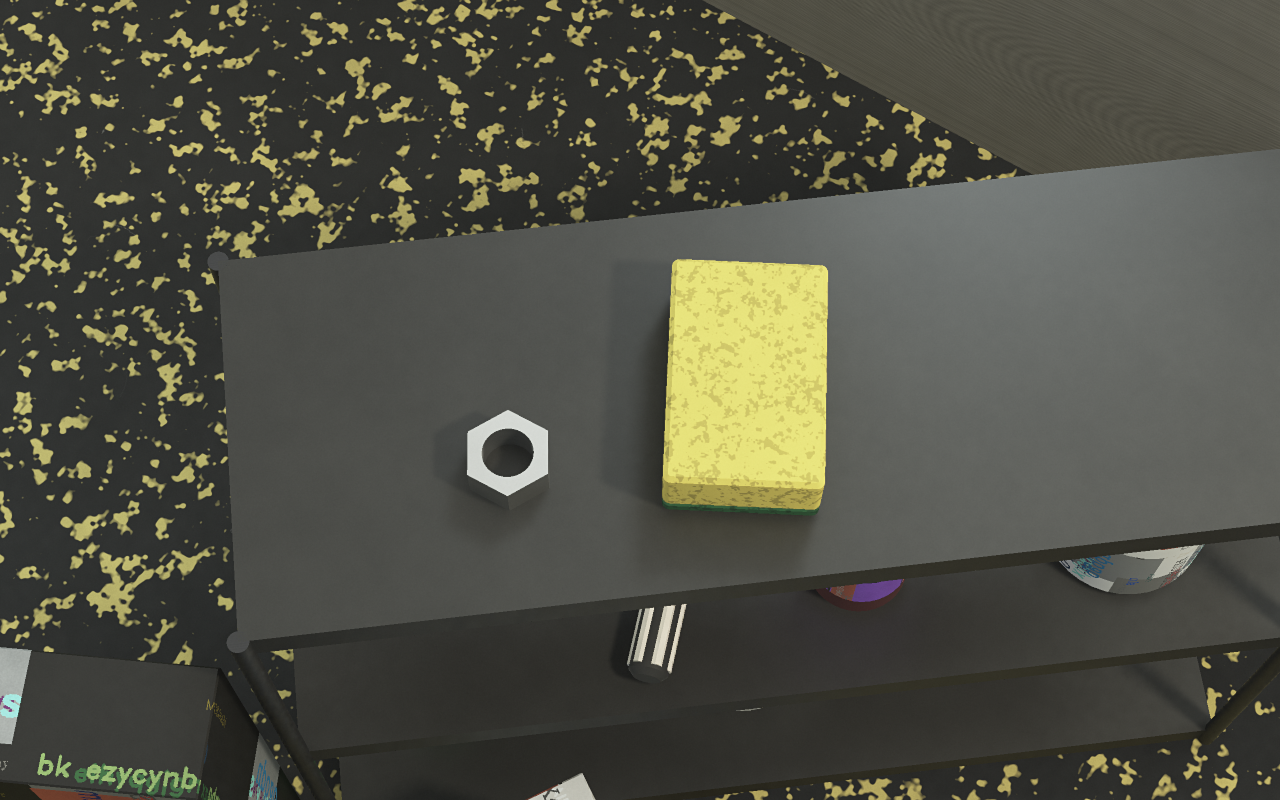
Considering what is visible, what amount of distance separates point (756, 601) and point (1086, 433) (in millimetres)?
217

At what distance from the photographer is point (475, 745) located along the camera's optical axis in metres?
1.216

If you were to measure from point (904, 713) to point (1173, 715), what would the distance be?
0.487ft

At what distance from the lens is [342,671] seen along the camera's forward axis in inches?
41.33

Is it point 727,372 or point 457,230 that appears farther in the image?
point 457,230

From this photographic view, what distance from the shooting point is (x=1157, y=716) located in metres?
1.224

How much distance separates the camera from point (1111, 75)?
124.5 cm

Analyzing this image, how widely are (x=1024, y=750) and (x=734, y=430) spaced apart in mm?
425

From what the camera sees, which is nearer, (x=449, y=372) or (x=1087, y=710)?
(x=449, y=372)

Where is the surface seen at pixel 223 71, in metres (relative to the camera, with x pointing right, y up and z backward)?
(-0.263, 0.208, -1.403)

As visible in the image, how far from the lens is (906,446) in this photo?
90.5 centimetres

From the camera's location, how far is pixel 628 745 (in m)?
1.216

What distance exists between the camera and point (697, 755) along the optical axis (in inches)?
47.81

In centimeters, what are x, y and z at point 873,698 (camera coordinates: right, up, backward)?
(12.9, -16.5, -122.7)

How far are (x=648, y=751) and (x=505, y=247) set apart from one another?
38.1 cm

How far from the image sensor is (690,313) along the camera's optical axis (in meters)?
0.892

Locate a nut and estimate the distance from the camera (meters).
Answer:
(499, 436), 0.895 meters
